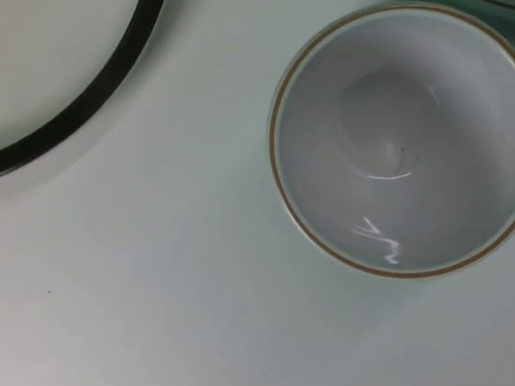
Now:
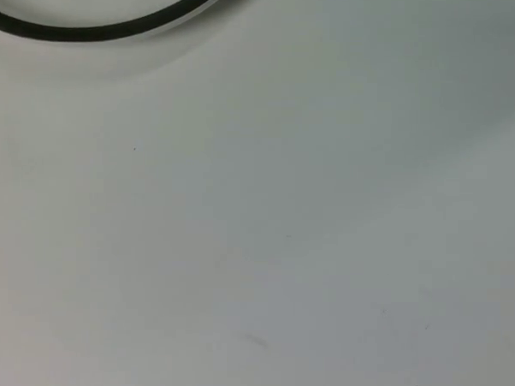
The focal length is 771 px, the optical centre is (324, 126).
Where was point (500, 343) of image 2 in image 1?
out of view
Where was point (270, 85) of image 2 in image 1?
[210, 178]
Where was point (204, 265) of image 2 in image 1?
out of view
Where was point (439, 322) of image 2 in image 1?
out of view
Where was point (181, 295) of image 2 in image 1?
out of view
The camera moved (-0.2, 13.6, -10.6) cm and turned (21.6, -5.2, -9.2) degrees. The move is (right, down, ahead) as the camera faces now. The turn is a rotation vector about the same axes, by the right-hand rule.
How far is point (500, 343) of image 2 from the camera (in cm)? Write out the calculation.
Match in image 1: out of view, so can't triangulate
Estimated depth ≈ 31.6 cm
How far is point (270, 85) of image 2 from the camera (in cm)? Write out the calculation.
Match in image 1: (210, 178)
Lens distortion: small
Without the rotation = (210, 178) rotated by (-21.6, 5.2, 9.2) degrees = (241, 474)
Disparity in y = 474 - 85 = 389 px
Pixels from centre = 474 - 126 = 348 px
Depth = (focal length × move down - pixels from centre × move ahead) / disparity = (771 × 13.6 - 348 × (-10.6)) / 389 = (10485.6 - (-3688.8)) / 389 = 14174.4 / 389 = 36.4 cm
